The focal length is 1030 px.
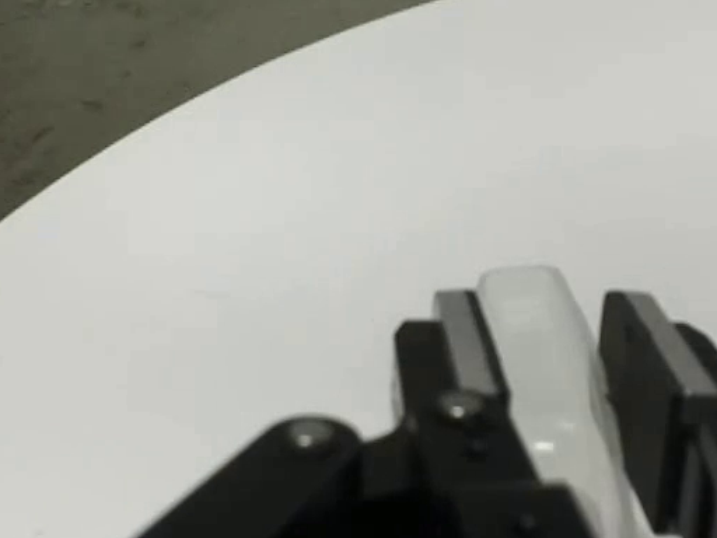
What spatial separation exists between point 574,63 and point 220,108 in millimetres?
170

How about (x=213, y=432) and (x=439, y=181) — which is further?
(x=439, y=181)

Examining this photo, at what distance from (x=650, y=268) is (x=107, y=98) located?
4.334 ft

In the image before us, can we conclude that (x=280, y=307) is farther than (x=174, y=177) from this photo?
No

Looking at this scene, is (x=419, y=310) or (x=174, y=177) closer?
(x=419, y=310)

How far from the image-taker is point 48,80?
1648mm

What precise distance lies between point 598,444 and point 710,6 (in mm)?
385

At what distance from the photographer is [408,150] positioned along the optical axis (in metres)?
0.463

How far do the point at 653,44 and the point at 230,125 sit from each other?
0.201 meters

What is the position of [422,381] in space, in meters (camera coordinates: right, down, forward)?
(0.009, 0.016, 0.143)

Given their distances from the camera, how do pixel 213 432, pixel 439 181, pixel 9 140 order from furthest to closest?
pixel 9 140 > pixel 439 181 > pixel 213 432

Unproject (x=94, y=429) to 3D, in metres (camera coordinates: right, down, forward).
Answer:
(-0.106, 0.065, 0.415)

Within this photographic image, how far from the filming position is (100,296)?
45.0cm

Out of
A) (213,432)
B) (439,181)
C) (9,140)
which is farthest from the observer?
(9,140)

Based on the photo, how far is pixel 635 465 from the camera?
15.2 centimetres

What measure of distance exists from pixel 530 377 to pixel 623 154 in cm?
30.5

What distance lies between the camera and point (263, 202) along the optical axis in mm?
462

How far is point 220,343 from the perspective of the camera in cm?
42.6

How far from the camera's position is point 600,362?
6.63 inches

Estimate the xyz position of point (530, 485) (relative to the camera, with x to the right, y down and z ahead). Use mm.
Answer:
(17, 22, 105)

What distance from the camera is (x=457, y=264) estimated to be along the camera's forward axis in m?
0.425

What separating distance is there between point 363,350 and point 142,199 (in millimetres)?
137

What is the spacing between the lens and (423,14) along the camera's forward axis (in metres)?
0.509
